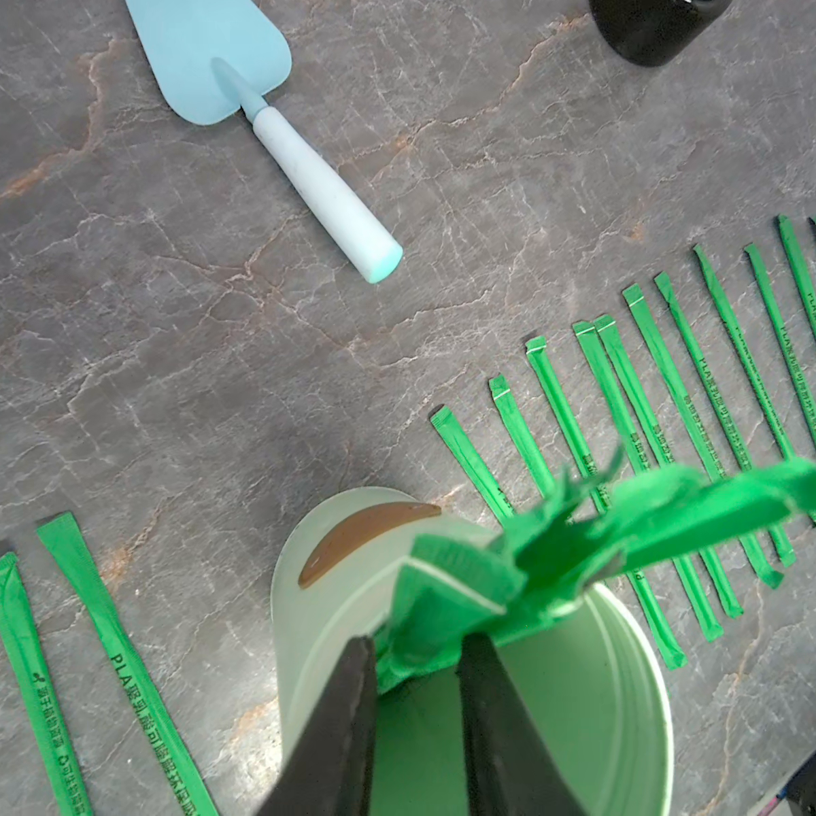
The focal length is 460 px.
I need to move sideways to line up with the blue trowel at (247, 84), and the move is 8.8 cm left.
The forward distance from the fingertips along the tool axis to the blue trowel at (247, 84) is 23.2 cm.
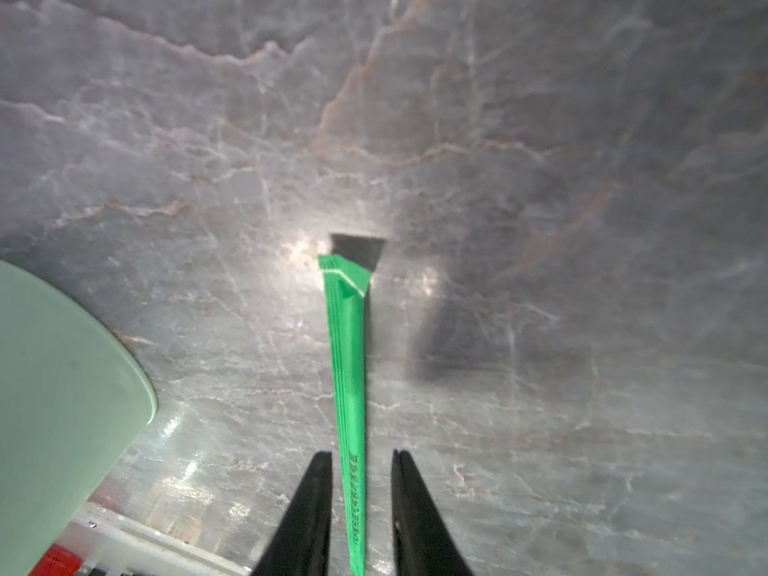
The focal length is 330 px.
I need to move sideways to line up with the straw at (345, 357), and the move is 0.4 cm left.
The forward distance from the fingertips along the tool axis to the straw at (345, 357) is 1.8 cm.
